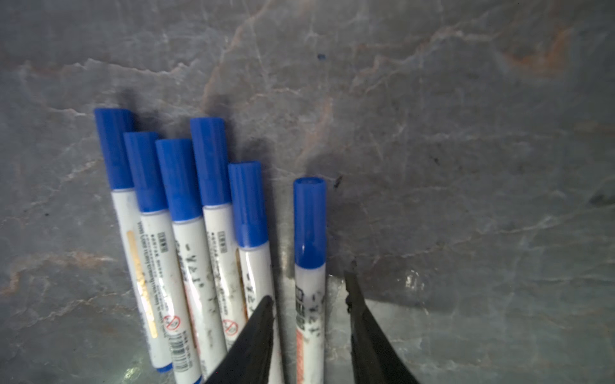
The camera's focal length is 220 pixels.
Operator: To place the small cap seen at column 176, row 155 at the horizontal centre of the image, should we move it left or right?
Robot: right
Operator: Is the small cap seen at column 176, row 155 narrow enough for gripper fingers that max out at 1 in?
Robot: yes
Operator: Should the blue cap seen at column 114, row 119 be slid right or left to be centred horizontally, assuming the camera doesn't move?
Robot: right
